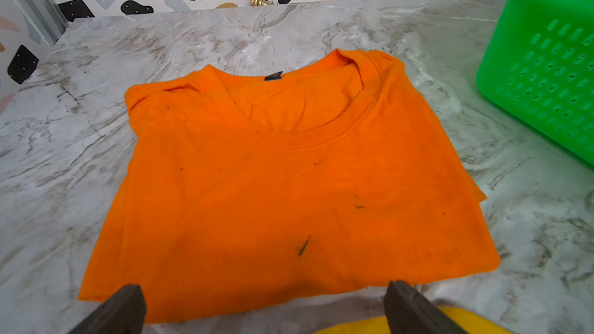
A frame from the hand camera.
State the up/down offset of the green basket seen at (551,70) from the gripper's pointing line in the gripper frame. up by 5.6 cm
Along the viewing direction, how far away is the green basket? 18.1 cm
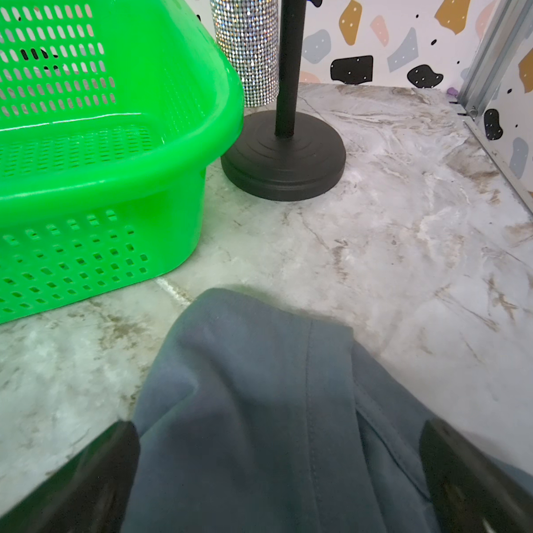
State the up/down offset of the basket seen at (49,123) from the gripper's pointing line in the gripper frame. up by 7.4 cm
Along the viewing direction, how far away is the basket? 27.5 cm
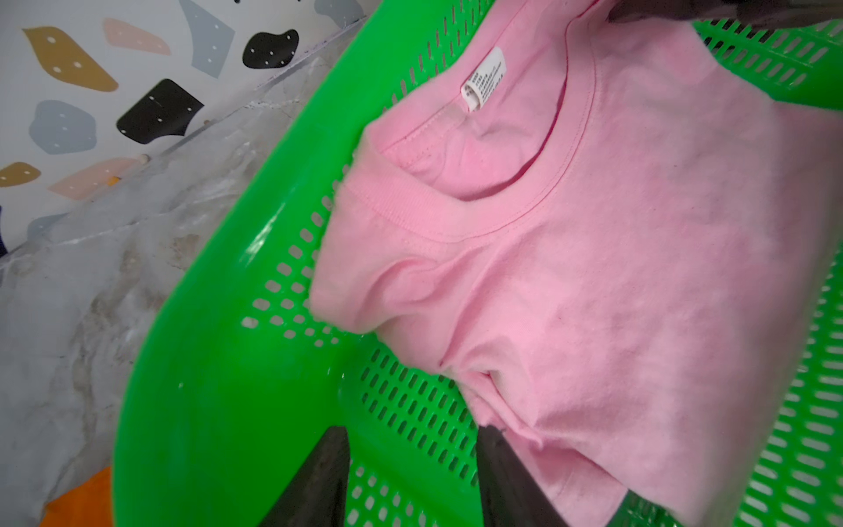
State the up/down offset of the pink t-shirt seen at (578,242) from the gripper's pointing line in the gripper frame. up by 2.7 cm
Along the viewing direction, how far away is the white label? 15.6 cm
